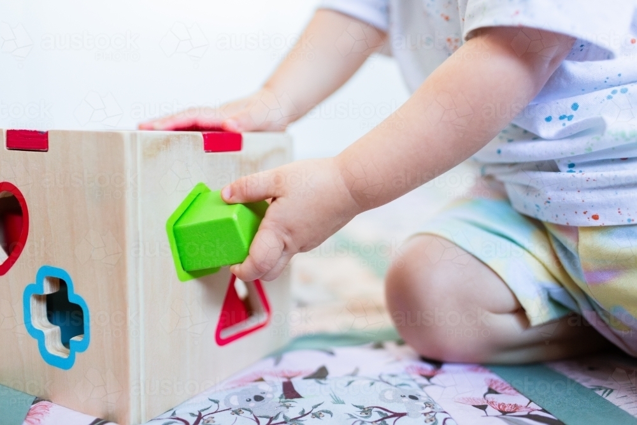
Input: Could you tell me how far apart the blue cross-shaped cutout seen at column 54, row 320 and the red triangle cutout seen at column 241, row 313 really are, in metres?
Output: 0.099
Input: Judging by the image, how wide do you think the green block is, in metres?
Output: 0.037
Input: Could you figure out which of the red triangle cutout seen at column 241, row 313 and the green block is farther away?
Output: red triangle cutout
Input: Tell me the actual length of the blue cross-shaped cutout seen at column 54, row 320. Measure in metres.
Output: 0.050
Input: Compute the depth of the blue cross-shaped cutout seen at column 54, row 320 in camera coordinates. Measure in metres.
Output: 0.424
